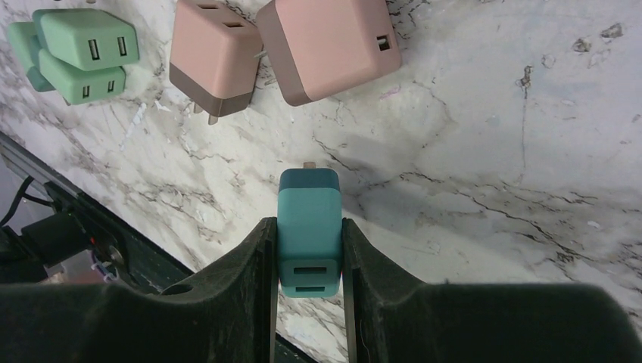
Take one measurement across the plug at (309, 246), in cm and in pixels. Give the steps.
True size ≈ 5.7 cm
Endpoints: (309, 168), (309, 297)
Size in the image = 297 − 168 = 129 px
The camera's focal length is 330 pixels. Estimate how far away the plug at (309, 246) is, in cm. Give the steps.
Depth = focal length × true size ÷ size in the image = 330 × 5.7 ÷ 129 = 14.6 cm
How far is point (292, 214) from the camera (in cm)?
13.6
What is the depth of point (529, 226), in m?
0.131
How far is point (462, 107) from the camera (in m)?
0.126
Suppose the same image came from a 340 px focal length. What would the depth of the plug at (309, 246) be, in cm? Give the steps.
Depth = focal length × true size ÷ size in the image = 340 × 5.7 ÷ 129 = 15.0 cm
